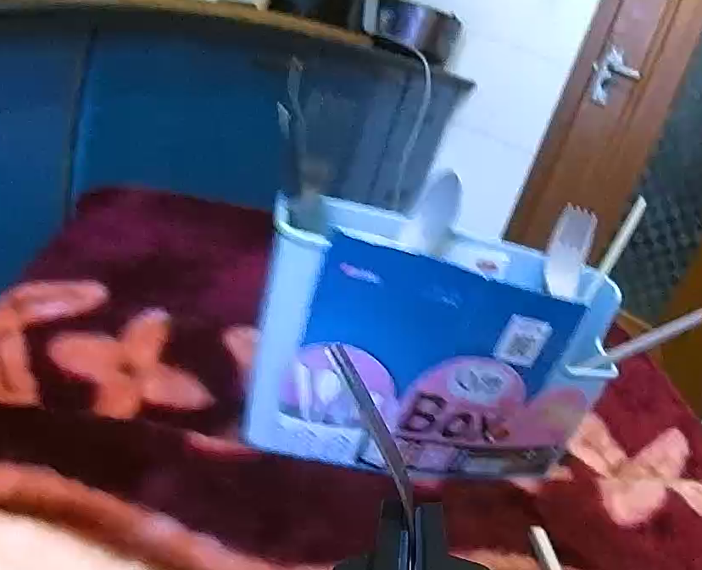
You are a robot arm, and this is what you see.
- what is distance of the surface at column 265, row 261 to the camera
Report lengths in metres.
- 0.433 metres
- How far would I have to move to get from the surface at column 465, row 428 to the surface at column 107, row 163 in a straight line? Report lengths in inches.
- 21.6 inches
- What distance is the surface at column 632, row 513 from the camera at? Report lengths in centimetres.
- 26.3 centimetres
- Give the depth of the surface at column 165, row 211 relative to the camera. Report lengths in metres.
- 0.472 metres
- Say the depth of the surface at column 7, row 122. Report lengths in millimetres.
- 438 millimetres
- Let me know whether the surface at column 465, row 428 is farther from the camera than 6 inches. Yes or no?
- Yes
